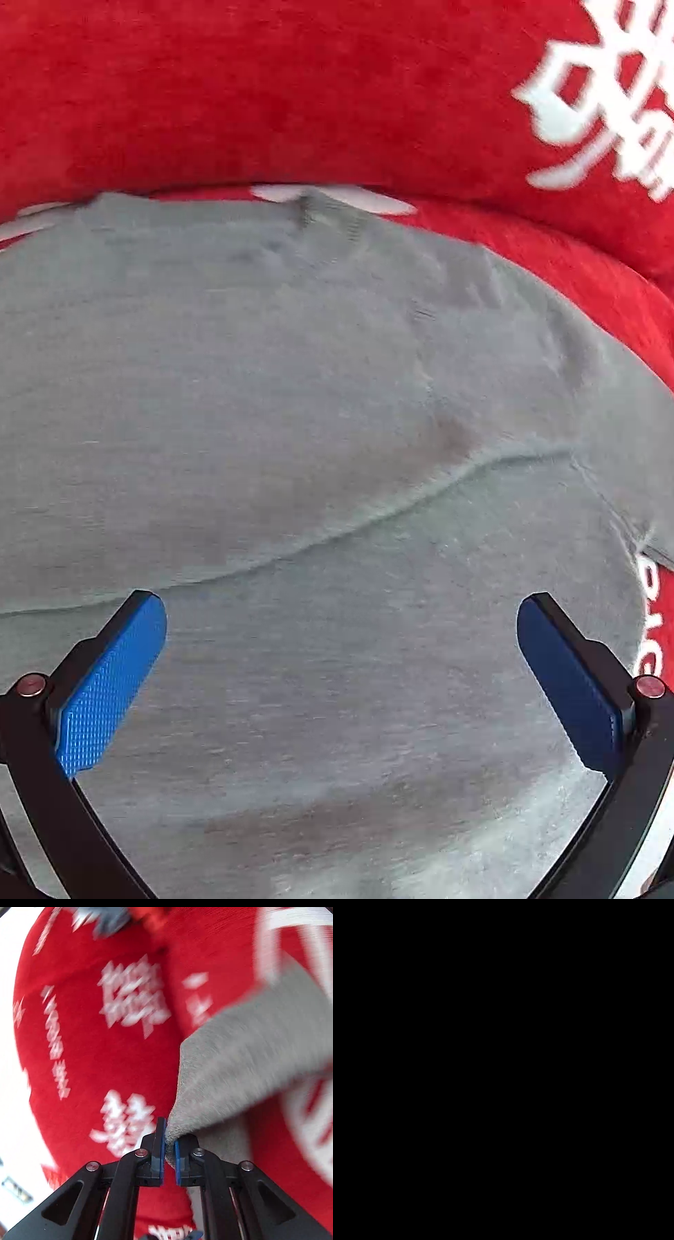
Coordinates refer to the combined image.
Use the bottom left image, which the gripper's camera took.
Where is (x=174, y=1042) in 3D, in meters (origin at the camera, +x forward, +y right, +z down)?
(0.348, 0.017, -0.069)

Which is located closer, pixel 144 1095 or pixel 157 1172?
pixel 157 1172

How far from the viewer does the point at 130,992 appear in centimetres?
31.0

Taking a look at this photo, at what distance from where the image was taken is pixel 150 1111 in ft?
1.161

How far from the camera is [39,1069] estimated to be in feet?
1.111

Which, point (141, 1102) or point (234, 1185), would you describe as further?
point (141, 1102)

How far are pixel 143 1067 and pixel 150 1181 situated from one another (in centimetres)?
28.9

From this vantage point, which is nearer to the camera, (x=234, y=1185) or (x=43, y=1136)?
(x=234, y=1185)

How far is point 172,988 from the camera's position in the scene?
0.314 meters

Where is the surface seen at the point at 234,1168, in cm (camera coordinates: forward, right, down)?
(6.6, 3.5, 4.9)

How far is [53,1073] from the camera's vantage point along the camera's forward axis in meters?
0.342

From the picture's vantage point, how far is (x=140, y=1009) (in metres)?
0.325

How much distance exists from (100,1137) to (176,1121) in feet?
1.141

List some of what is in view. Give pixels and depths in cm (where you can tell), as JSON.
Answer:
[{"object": "grey sleeve", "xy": [261, 1050]}, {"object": "red cover", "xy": [94, 1066], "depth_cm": 33.3}]

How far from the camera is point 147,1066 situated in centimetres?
34.3

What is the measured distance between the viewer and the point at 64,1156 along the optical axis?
38.3 cm

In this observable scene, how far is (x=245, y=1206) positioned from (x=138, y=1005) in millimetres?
358

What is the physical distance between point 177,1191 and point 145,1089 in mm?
422
